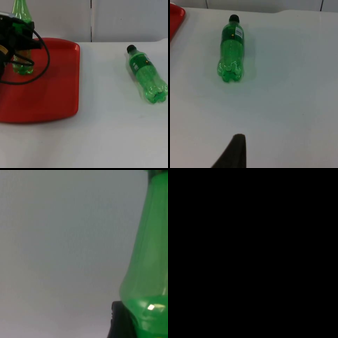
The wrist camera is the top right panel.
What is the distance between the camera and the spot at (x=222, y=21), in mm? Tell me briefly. The depth of the spot at (x=222, y=21) is 702 millimeters.
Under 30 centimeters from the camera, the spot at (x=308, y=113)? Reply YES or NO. NO
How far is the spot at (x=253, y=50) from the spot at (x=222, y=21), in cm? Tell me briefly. The distance of the spot at (x=253, y=50) from the spot at (x=222, y=21) is about 17.9 centimeters.
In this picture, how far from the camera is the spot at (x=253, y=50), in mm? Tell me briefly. Seen from the camera, the spot at (x=253, y=50) lies at a depth of 601 millimeters.
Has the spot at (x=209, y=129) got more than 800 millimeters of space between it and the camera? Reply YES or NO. NO
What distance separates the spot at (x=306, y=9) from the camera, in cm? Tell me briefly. From the viewpoint of this photo, the spot at (x=306, y=9) is 73.1 centimeters away.
